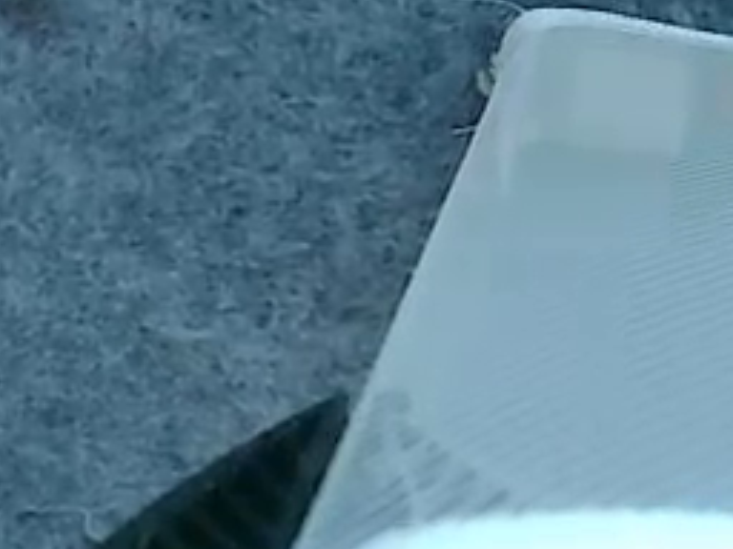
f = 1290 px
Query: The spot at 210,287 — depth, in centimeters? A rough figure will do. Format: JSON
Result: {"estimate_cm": 25}
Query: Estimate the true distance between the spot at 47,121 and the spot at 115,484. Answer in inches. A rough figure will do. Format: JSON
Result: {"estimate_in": 3}
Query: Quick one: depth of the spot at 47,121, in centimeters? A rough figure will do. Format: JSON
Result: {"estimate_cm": 25}
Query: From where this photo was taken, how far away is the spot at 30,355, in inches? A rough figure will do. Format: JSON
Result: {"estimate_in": 10}
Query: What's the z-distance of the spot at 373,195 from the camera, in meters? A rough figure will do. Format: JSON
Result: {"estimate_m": 0.25}
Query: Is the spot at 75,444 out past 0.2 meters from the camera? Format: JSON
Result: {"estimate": true}
